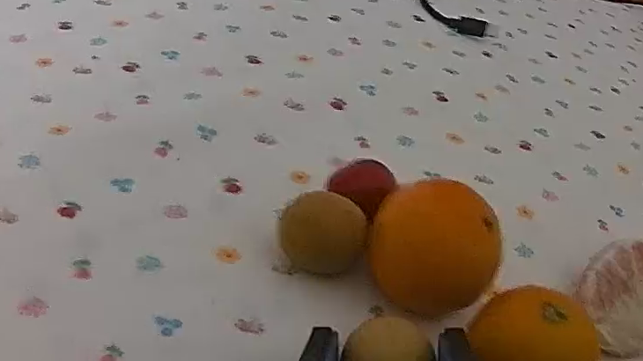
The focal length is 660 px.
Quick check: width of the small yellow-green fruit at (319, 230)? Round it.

3cm

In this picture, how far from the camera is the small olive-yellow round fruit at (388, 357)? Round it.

14cm

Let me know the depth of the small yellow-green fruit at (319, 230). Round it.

19cm

